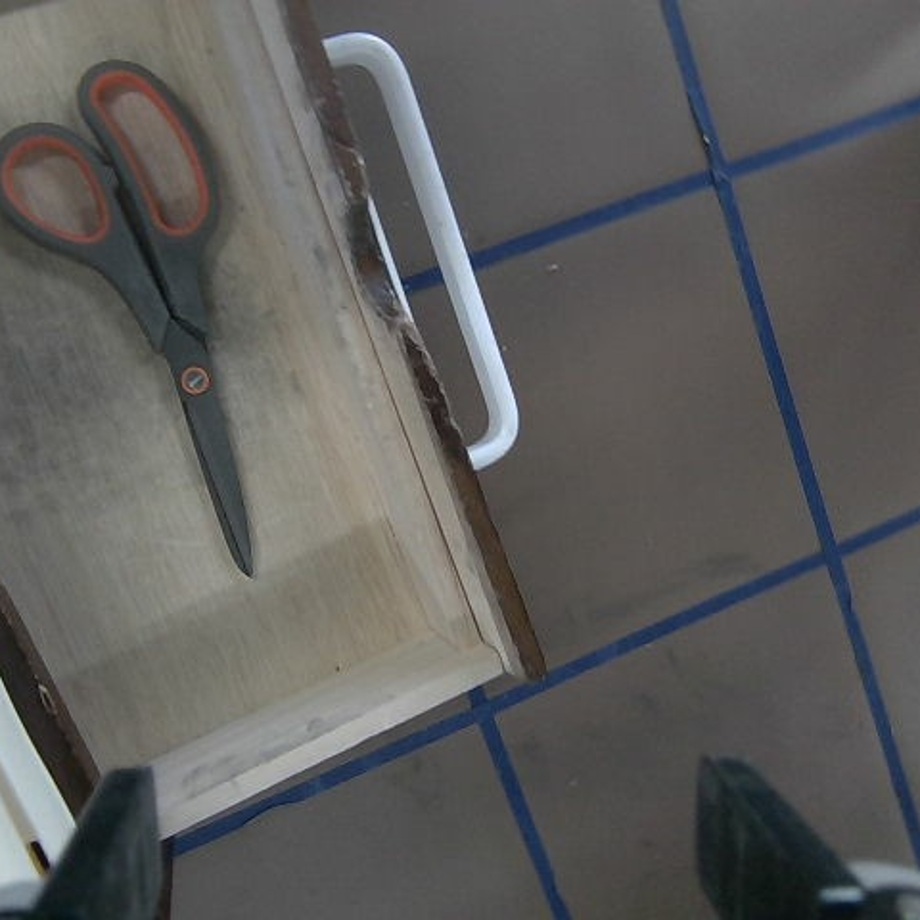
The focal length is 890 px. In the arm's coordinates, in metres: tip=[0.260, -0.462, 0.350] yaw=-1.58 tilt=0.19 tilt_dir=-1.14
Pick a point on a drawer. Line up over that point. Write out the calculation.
Drawer: at (20, 397)
Where the gripper would land: (301, 594)
Offset right in the image ≈ -0.106 m
Offset up in the image ≈ 0.082 m
Image right, in the arm's axes = (cos(yaw), sin(yaw)) = (cos(-1.58), sin(-1.58)) = (-0.009, -1.000)
Image up, in the arm's axes = (-sin(yaw), cos(yaw)) = (1.000, -0.009)
Move = offset right × image right + offset up × image up = -0.106 × (-0.009, -1.000) + 0.082 × (1.000, -0.009) = (0.083, 0.105) m
Goal = tip + move = (0.260, -0.462) + (0.083, 0.105) = (0.343, -0.357) m
Distance to move = √(0.083² + 0.105²) = 0.134 m
Lined up to begin with (within 0.02 m)? 0.134 ≥ 0.02, so no
